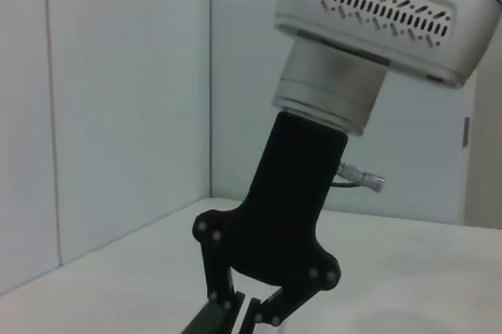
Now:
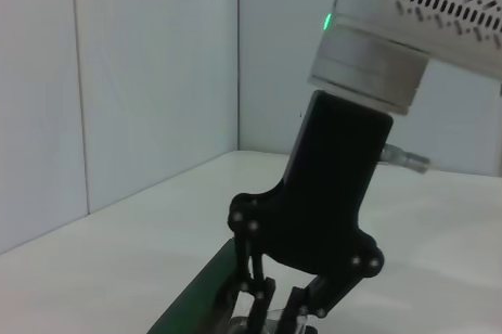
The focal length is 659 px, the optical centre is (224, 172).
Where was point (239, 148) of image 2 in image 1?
[211, 195]
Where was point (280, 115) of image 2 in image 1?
[251, 163]
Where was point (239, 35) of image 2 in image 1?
[210, 85]
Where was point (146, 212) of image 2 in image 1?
[119, 263]
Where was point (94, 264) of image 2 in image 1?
[67, 319]
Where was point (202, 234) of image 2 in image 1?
[174, 287]
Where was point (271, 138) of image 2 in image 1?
[243, 185]
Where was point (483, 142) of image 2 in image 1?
[447, 191]
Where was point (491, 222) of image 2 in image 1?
[457, 272]
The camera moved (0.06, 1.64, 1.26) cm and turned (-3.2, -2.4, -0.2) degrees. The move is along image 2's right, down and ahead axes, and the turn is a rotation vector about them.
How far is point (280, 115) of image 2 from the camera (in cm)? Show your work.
Match in image 1: (251, 163)
Lens distortion: small
Without the rotation = (251, 163) rotated by (3.2, 2.4, 0.2) degrees = (279, 126)
Parallax in y = 126 − 115 = 11 px
Pixels from centre = 126 − 172 = -46 px
Depth = (focal length × move down − pixels from centre × move ahead) ÷ parallax = (659 × 1.64 − (-46) × 1.26) ÷ 11 = (1080.76 − (-57.96)) ÷ 11 = 1138.72 ÷ 11 = 103.5 cm
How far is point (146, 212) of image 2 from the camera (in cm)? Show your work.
Match in image 1: (119, 263)
Lens distortion: small
Without the rotation = (119, 263) rotated by (3.2, 2.4, 0.2) degrees = (147, 225)
Parallax in y = 225 − 212 = 13 px
Pixels from centre = 225 − 172 = 53 px
Depth = (focal length × move down − pixels from centre × move ahead) ÷ parallax = (659 × 1.64 − 53 × 1.26) ÷ 13 = (1080.76 − 66.78) ÷ 13 = 1013.98 ÷ 13 = 78.0 cm
